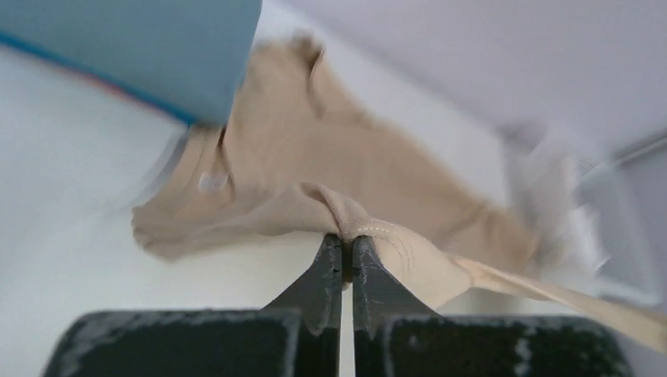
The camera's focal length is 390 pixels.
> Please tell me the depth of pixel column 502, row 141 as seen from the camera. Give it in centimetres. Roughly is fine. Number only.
88
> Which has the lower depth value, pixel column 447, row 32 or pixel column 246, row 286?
pixel column 246, row 286
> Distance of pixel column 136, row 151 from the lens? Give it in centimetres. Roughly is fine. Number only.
45
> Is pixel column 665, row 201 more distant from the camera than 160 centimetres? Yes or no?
No.
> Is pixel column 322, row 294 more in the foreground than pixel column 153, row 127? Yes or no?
Yes.
